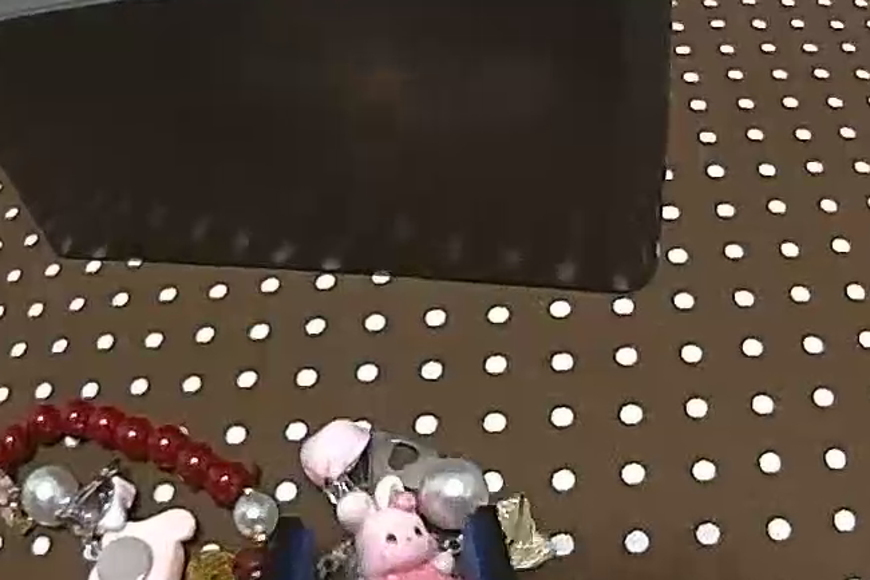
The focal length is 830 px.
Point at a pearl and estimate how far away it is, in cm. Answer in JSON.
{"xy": [50, 488], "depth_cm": 14.2}
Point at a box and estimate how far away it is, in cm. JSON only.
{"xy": [384, 35], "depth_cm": 12.0}
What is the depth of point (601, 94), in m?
0.119
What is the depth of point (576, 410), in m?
0.142
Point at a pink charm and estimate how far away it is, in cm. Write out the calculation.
Position in the image: (407, 579)
Endpoints: (360, 573), (441, 548)
Span in the image = sqrt((441 - 360)^2 + (573 - 548)^2) = 85 px
Real span ≈ 1.3 cm
Distance = focal length * real span / span in the image = 830 * 1.3 / 85 = 12.7 cm
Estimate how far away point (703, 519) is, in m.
0.125
